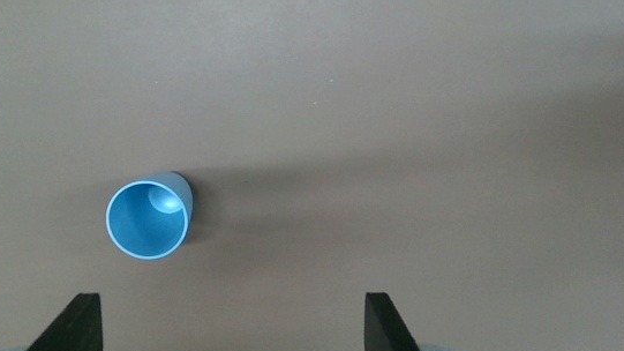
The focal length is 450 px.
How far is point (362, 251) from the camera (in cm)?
55.6
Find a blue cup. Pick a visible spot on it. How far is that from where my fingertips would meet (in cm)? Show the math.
Where the fingertips would meet: at (235, 302), depth ≈ 16.4 cm
Blue cup: at (148, 214), depth ≈ 51.4 cm
Ahead = object depth - fingertip depth = 51.4 - 16.4 = 35.0 cm
Right of the fingertips ≈ -12.2 cm
Down from the fingertips ≈ 3.1 cm
Straight-line distance = √(ahead² + right² + down²) = √(35.0² + (-12.2)² + 3.1²) = 37.2 cm
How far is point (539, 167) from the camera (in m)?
0.546
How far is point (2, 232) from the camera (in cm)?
54.6
